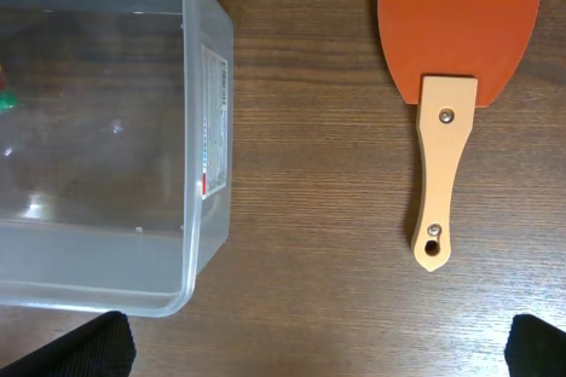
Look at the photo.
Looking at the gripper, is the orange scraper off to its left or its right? Right
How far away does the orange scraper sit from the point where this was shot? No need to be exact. ~25 centimetres
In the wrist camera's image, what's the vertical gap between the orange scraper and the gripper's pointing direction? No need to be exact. Up: 6 centimetres
